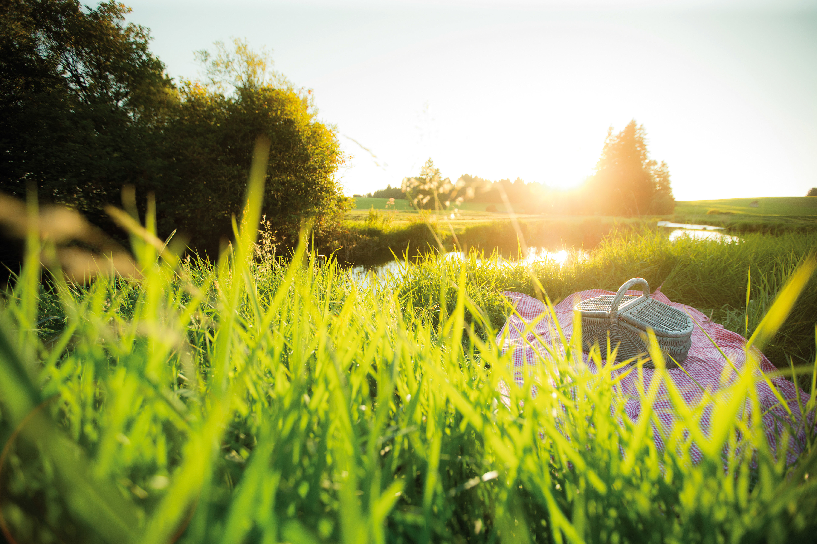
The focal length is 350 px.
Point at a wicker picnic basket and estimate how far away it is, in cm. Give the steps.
Position in the image: (635, 324)
Opposite edges: (573, 311), (691, 337)
Size in pixels = √((691 - 573)² + (337 - 311)²) = 121 px
Real size ≈ 42.4 cm
Depth = focal length × real size / size in pixels = 350 × 42.4 / 121 = 122.6 cm
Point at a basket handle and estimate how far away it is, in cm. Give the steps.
Position in the image: (622, 295)
Opposite edges: (610, 328), (642, 278)
Size in pixels = √((642 - 610)² + (328 - 278)²) = 59 px
Real size ≈ 20.6 cm
Depth = focal length × real size / size in pixels = 350 × 20.6 / 59 = 122.2 cm
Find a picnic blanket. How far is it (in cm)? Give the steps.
Position in the image: (693, 364)
Opposite edges: (506, 320), (803, 404)
Size in pixels = √((803 - 506)² + (404 - 320)²) = 309 px
Real size ≈ 108.0 cm
Depth = focal length × real size / size in pixels = 350 × 108.0 / 309 = 122.3 cm
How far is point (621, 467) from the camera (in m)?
0.51
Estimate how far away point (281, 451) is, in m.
0.48
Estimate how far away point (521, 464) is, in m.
0.51
